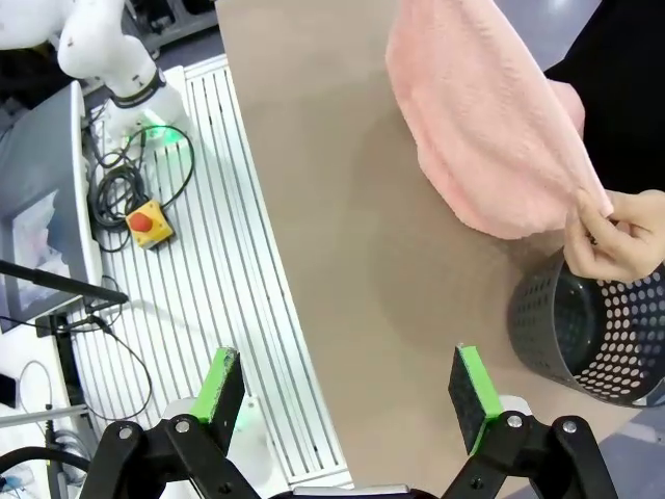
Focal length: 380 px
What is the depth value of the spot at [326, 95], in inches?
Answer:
26.2in
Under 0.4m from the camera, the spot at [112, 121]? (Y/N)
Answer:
N
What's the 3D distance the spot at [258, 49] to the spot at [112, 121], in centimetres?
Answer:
37.7cm
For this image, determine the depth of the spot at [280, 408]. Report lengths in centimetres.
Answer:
68.3cm
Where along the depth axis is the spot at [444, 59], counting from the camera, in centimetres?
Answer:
42.6cm
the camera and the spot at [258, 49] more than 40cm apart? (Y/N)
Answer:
Y
